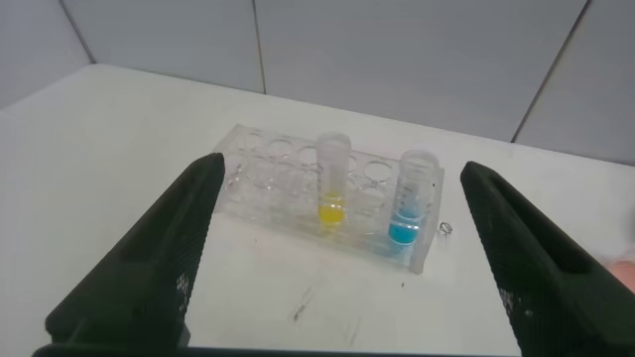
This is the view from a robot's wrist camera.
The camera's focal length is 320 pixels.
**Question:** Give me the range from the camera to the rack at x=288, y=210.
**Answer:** 37.4 cm

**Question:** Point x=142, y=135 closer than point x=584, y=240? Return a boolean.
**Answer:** false

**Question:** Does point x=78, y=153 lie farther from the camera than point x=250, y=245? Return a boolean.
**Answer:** true

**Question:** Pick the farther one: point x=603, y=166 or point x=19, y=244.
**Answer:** point x=603, y=166

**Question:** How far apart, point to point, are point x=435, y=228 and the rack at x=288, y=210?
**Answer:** 16.7 cm

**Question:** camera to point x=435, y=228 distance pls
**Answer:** 36.0 cm

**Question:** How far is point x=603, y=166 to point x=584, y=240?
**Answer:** 15.0 cm

